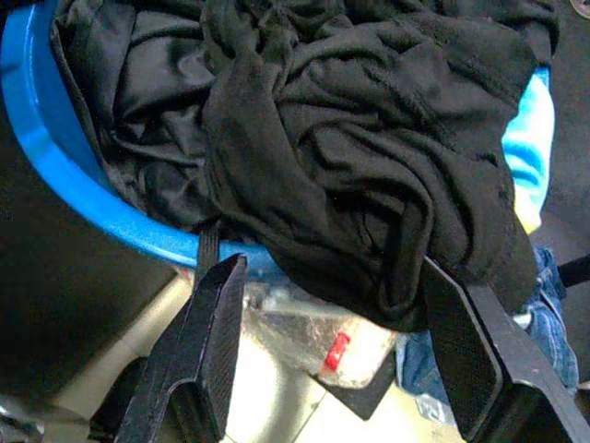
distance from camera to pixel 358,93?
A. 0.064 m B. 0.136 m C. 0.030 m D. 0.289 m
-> B
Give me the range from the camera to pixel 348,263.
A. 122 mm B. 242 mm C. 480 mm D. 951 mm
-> A
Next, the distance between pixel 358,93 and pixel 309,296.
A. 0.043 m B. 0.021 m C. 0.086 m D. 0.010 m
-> C
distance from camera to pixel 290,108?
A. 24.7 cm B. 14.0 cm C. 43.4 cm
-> B
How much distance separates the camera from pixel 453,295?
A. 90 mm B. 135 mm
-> A
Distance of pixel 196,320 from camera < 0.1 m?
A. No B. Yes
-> B
